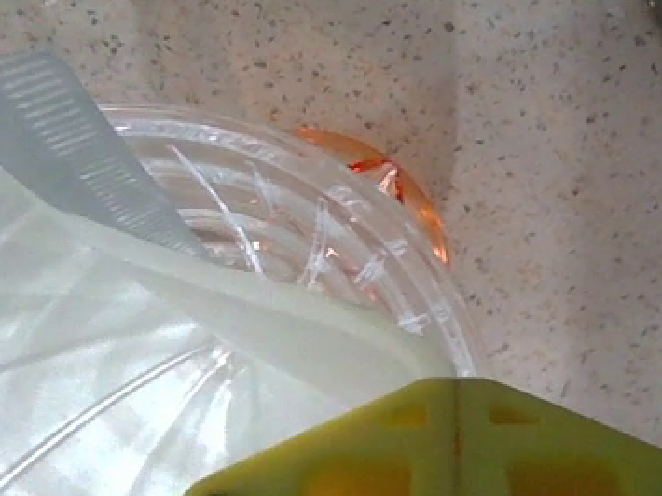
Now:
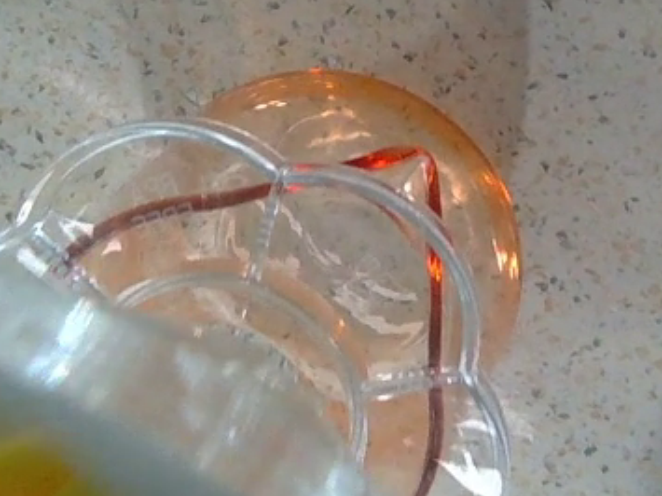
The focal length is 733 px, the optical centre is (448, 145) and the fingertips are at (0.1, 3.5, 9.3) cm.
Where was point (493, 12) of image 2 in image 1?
[431, 94]
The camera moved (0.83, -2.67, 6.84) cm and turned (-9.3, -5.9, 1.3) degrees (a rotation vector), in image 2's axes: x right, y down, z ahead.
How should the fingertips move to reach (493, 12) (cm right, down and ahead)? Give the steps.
In image 1: (431, 94)
Lens distortion: small
Without the rotation = (431, 94) rotated by (9.3, 5.9, -1.3) degrees = (505, -29)
Parallax in y = -29 - 12 = -41 px
Pixels from centre = -29 - 145 = -174 px
Depth = (focal length * move down - pixels from centre * move ahead) / parallax = (733 * (-2.67) - (-174) * 6.84) / (-41) = (-1957.11 - (-1190.16)) / (-41) = -766.95 / (-41) = 18.7 cm
Right of the camera = (x - centre x) * depth / focal length = (493 - 448) * 18.7 / 733 = 1.1 cm
Down from the camera = (y - centre y) * depth / focal length = (12 - 145) * 18.7 / 733 = -3.4 cm
From the fingertips = (right, down, depth) - fingertips = (1.1, -3.4, 18.7) - (0.1, 3.5, 9.3) = (1.0, -6.9, 9.4) cm
Between the fingers? no
